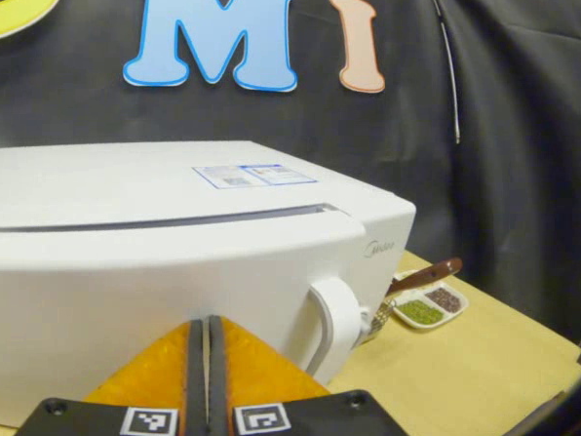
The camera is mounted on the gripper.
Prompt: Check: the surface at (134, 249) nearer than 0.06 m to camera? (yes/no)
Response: No.

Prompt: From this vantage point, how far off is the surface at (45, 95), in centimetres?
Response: Roughly 33.6 cm.

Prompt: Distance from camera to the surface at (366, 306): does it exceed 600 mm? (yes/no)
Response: No.

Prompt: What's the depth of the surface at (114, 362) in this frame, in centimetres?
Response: Roughly 13.3 cm.

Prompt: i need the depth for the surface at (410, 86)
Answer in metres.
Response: Roughly 0.828 m.

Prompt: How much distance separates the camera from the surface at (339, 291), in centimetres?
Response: Roughly 17.3 cm.

